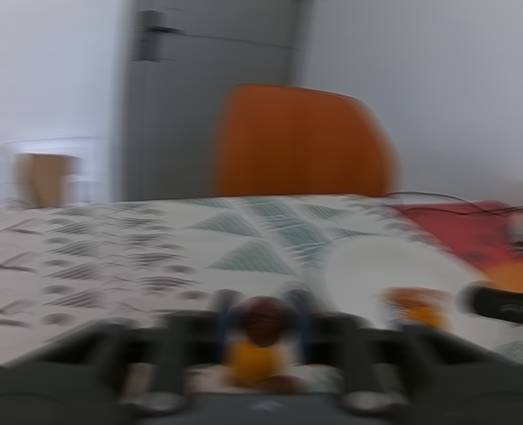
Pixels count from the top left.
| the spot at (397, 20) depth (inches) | 41.5 |
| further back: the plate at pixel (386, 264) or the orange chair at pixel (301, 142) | orange chair |
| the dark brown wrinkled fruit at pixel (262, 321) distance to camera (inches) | 5.0 |
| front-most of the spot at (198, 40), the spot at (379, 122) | spot at (379, 122) |
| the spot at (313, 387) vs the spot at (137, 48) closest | spot at (313, 387) |
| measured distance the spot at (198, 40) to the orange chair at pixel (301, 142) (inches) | 37.7 |
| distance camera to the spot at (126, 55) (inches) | 53.0 |
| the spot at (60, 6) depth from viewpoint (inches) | 44.6 |
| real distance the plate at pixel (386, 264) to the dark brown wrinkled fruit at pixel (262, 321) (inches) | 11.1 |
